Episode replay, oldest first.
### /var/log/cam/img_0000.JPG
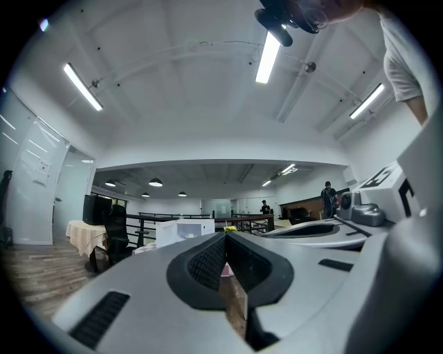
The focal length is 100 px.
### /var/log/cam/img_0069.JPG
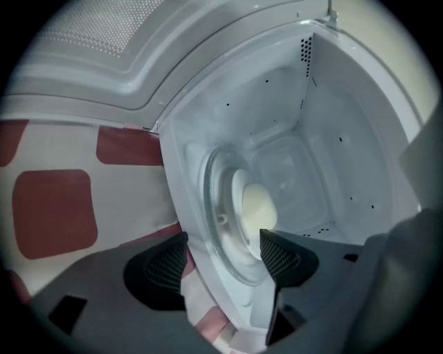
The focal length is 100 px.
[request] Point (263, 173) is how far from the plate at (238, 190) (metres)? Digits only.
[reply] 0.18
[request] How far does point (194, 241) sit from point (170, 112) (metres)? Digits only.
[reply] 0.14
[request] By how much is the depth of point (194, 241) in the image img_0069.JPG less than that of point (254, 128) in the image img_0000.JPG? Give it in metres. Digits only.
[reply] 2.34
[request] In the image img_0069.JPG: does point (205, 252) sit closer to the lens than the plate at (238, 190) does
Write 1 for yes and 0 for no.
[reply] 1
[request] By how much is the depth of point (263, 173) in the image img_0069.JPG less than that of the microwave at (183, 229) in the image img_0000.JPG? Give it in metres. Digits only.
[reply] 0.84
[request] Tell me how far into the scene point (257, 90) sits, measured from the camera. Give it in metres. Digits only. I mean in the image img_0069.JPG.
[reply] 0.11
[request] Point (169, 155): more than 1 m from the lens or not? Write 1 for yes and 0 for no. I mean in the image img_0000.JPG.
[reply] 1
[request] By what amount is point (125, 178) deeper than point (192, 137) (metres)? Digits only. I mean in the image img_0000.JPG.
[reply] 2.50
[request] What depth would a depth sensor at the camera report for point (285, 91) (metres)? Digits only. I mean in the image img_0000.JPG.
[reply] 1.89
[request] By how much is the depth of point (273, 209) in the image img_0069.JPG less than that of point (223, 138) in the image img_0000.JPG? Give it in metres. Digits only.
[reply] 2.17
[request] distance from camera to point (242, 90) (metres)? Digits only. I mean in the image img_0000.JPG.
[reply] 2.03
